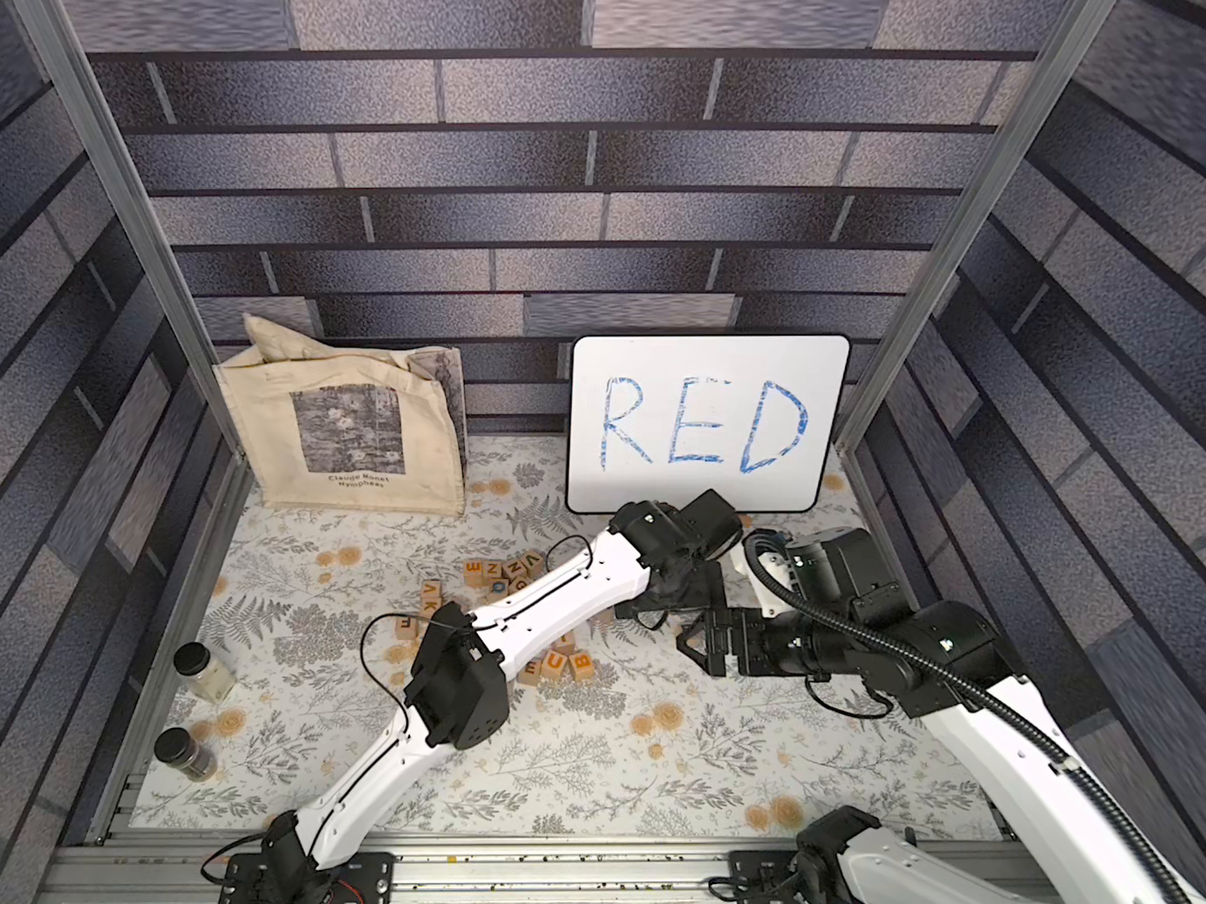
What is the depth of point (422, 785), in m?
0.83
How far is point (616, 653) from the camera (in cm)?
95.2
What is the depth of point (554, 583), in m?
0.61
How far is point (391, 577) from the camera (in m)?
1.04
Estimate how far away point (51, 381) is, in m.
0.76
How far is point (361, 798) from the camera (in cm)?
63.1
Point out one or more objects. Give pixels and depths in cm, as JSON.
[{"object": "beige canvas tote bag", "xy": [316, 423], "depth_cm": 100.8}]
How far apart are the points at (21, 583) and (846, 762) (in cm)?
104.8
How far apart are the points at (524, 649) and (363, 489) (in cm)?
61.2
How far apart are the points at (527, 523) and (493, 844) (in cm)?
50.2
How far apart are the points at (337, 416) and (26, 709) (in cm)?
54.0
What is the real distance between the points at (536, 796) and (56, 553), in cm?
67.2
